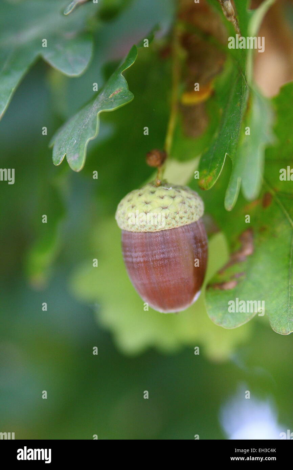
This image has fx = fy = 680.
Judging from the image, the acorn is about 1.0 inches long.
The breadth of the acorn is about 0.7 inches.
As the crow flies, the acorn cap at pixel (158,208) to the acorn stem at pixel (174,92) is 1.3 inches.
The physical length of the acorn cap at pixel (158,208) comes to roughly 0.7 inches.
